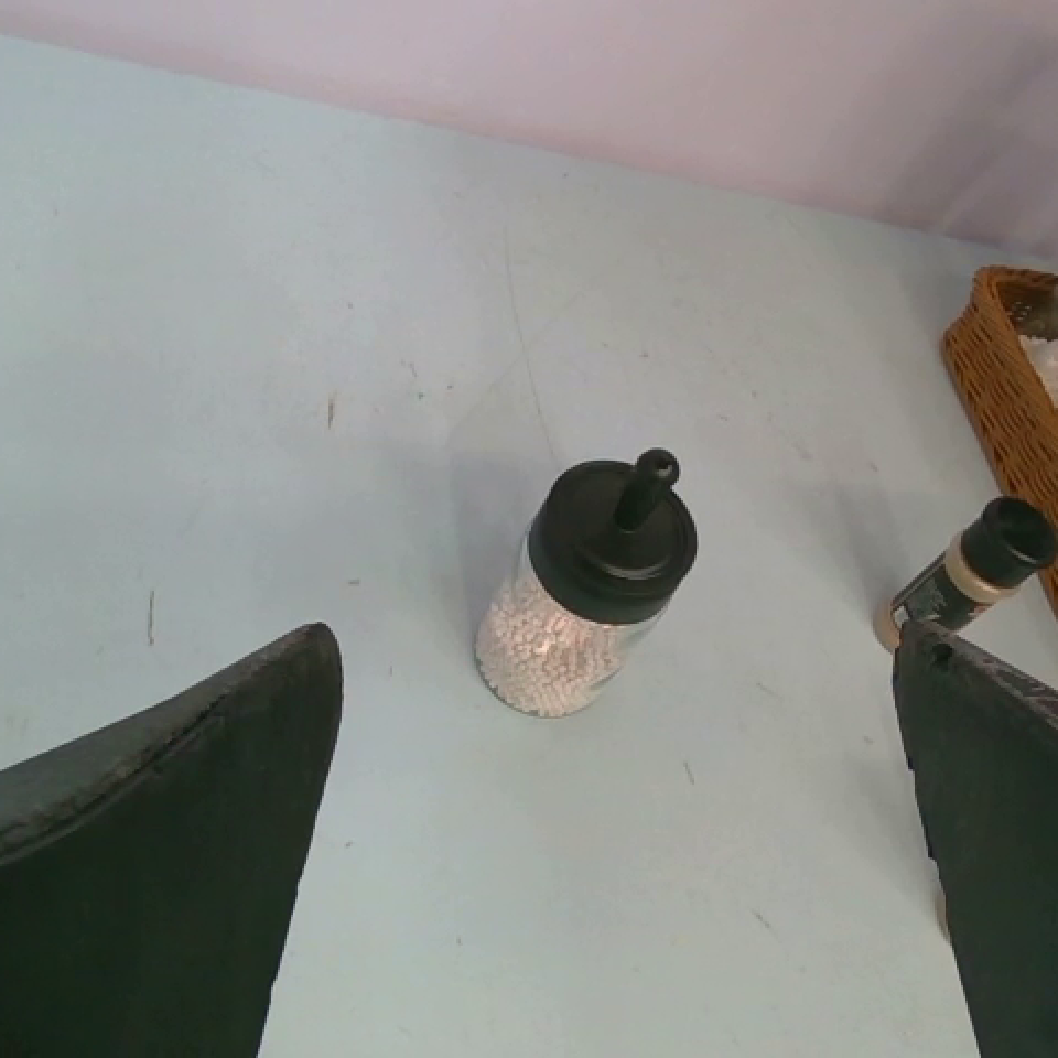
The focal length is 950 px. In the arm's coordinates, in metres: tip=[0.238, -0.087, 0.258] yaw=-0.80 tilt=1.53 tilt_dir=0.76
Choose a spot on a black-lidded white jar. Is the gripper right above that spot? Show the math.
Black-lidded white jar: pixel (611, 538)
Going straight down, the gripper lands at: (381, 985)
Offset right in the picture ≈ 0.048 m
Offset up in the picture ≈ 0.132 m
Picture right, in the arm's axes = (cos(yaw), sin(yaw)) = (cos(-0.80), sin(-0.80)) = (0.697, -0.717)
Picture up, in the arm's axes = (-sin(yaw), cos(yaw)) = (0.717, 0.697)
Move = offset right × picture right + offset up × picture up = 0.048 × (0.697, -0.717) + 0.132 × (0.717, 0.697) = (0.128, 0.058) m
Goal = tip + move = (0.238, -0.087) + (0.128, 0.058) = (0.366, -0.029) m
Length of the move = √(0.128² + 0.058²) = 0.141 m
Lined up (within 0.02 m)? 0.141 ≥ 0.02, so no
